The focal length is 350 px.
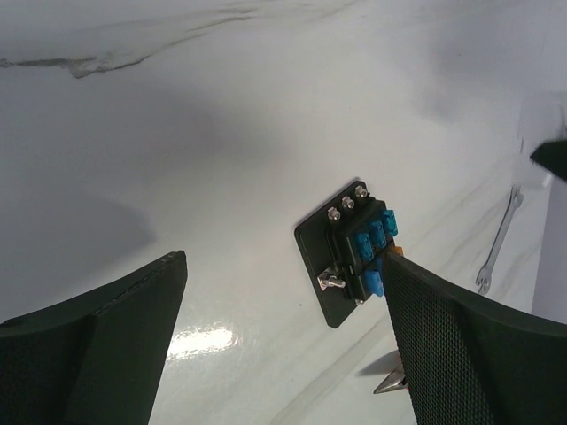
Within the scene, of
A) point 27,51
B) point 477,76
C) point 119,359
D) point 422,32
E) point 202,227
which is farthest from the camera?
point 477,76

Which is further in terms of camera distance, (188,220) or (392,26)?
(392,26)

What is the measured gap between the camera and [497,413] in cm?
7.1

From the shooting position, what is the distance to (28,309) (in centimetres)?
13.0

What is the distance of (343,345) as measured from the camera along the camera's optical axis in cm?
25.9

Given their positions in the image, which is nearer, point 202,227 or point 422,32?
point 202,227

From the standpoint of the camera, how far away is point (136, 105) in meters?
0.144

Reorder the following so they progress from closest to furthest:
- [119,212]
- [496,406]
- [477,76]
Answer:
[496,406] < [119,212] < [477,76]

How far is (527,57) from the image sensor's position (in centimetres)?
42.7

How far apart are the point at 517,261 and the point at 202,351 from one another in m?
0.510

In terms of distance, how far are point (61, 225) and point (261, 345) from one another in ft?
0.415

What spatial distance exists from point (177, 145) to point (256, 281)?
3.36 inches

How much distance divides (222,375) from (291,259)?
7.5 cm

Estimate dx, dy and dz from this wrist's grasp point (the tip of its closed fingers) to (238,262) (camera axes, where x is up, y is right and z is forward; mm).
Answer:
(-8, -18, 36)

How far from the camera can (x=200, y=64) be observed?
0.159 meters

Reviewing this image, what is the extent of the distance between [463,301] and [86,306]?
9.6cm

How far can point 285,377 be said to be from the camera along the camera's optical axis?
222 millimetres

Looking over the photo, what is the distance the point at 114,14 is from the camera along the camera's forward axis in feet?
0.443

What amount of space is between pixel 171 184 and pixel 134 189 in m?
0.016

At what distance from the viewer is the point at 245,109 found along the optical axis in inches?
6.96

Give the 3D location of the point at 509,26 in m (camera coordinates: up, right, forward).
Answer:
(0.209, 0.251, 0.381)

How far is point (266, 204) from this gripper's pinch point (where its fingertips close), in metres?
0.048

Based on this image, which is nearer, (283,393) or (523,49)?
(283,393)

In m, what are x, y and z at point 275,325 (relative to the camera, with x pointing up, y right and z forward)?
(-0.067, -0.005, 0.209)

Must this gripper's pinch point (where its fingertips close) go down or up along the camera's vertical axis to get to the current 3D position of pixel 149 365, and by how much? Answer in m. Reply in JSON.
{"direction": "down", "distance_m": 0.031}

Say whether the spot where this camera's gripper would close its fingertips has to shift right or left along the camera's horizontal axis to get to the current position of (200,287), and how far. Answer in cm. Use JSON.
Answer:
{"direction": "left", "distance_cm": 3.5}

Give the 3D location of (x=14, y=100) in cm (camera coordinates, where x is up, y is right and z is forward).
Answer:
(3.9, -9.4, 11.9)
